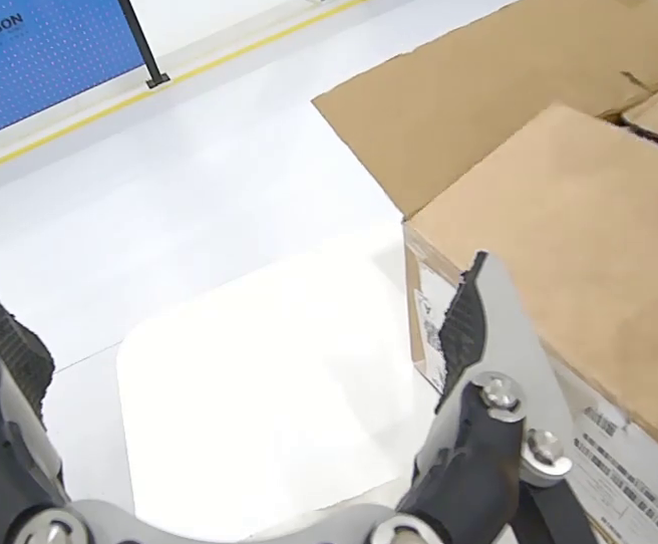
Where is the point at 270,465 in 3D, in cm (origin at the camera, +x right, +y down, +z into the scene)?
(-4.6, 15.2, 38.7)

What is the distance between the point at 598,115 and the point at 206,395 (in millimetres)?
373

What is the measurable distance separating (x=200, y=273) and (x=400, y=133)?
4.088ft

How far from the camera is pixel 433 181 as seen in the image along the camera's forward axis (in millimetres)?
332

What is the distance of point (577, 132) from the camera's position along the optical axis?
0.338 m

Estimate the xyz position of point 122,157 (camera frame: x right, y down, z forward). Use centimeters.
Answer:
(-96.6, -54.3, 211.8)

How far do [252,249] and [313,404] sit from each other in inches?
45.70

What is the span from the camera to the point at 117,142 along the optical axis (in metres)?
2.230

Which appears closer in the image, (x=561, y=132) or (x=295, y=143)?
(x=561, y=132)

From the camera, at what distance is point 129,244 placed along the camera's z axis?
166.7 centimetres

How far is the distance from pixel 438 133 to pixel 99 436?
3.845 ft

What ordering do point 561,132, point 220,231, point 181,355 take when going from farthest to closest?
point 220,231, point 181,355, point 561,132

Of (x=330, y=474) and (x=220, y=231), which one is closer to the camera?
(x=330, y=474)

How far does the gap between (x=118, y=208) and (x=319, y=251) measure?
1.561 metres

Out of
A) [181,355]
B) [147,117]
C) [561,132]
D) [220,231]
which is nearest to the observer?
[561,132]

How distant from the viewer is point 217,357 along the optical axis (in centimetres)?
46.6

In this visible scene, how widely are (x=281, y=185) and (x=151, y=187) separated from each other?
1.903ft

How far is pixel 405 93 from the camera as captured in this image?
36.8cm

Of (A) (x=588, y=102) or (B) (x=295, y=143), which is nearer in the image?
(A) (x=588, y=102)

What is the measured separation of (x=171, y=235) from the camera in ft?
5.435

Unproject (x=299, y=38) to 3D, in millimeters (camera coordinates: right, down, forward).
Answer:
(-150, -1305, 2618)

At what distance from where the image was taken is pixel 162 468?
39.1 cm

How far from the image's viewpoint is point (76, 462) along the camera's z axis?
3.705ft
